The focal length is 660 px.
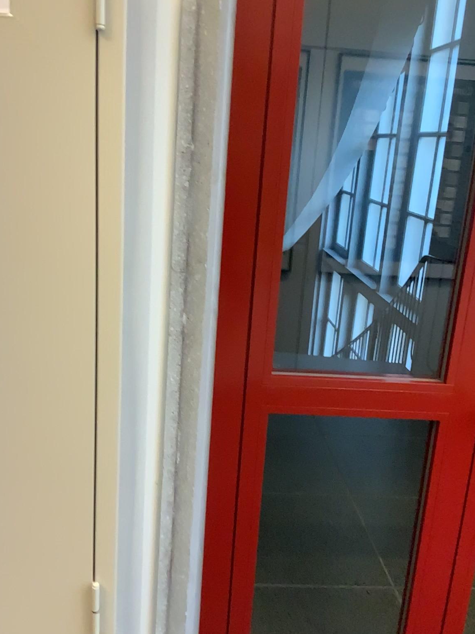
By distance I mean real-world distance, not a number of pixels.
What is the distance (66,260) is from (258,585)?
6.55 ft

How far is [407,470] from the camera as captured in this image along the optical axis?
11.4 feet

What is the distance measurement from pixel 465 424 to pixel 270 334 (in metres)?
0.51

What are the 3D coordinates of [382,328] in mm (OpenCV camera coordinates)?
(953, 75, 4347)

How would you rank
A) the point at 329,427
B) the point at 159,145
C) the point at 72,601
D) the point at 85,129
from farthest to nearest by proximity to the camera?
the point at 329,427 > the point at 159,145 > the point at 72,601 > the point at 85,129

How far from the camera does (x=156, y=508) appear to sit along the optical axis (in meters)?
1.50

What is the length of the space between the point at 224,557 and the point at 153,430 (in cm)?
40

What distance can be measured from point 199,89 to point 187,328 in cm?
47

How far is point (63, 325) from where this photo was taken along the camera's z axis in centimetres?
82

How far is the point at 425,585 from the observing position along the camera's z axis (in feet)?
5.52

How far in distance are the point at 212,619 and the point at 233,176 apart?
1086mm

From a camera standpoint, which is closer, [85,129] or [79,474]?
[85,129]

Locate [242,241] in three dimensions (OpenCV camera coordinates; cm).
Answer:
(1, -16, 141)

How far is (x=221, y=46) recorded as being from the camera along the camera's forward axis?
4.19ft

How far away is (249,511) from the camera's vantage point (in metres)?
1.60

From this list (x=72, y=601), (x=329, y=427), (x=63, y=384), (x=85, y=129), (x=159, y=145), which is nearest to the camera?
(x=85, y=129)

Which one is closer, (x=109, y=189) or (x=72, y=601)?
(x=109, y=189)

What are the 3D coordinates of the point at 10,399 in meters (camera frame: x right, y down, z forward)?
(-0.29, 0.11, 0.85)

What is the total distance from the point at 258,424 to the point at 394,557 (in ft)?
4.85

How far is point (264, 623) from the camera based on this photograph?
2258 mm

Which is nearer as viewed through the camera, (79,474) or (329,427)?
(79,474)

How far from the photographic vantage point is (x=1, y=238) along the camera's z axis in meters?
0.79

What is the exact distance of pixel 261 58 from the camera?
4.31 feet
